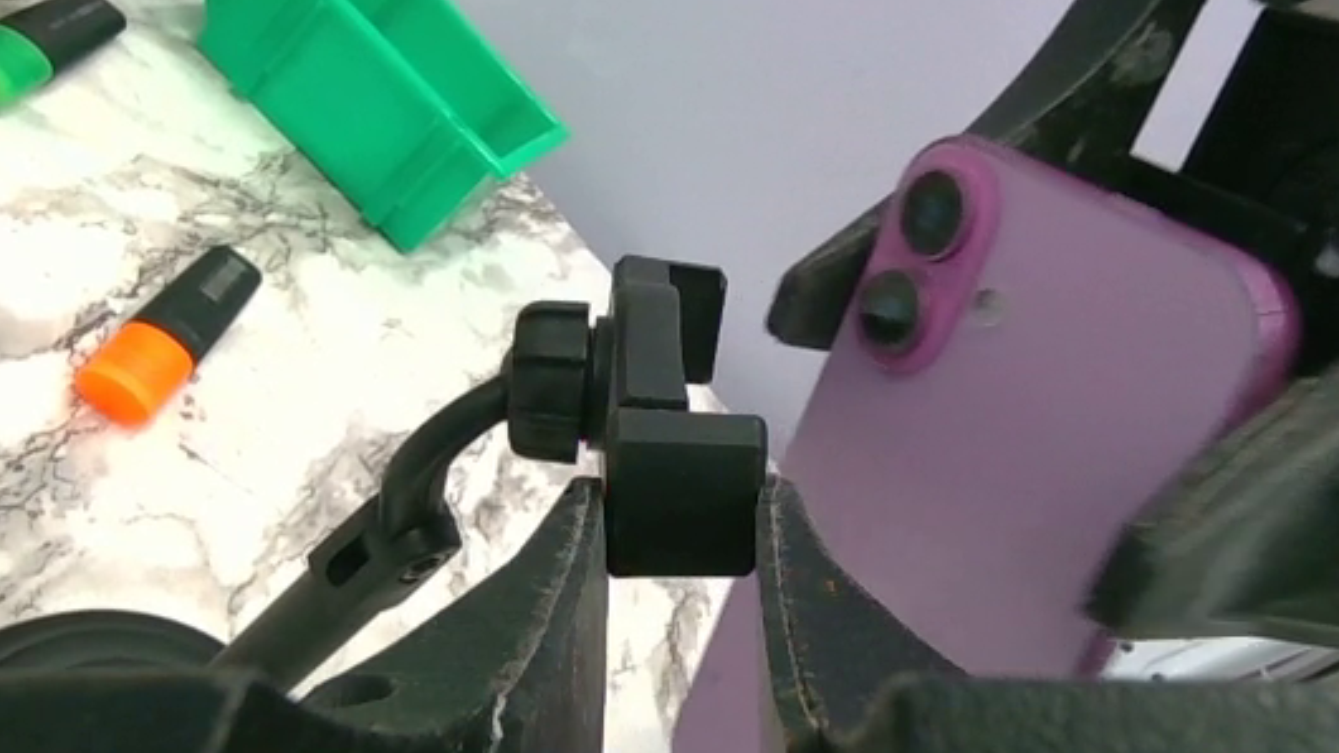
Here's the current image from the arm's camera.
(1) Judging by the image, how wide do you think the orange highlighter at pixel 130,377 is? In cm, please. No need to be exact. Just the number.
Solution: 3
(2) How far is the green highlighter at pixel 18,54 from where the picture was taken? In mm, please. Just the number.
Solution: 377
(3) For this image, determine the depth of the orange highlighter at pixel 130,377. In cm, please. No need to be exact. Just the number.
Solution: 33
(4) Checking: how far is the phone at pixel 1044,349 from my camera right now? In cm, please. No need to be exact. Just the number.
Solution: 15
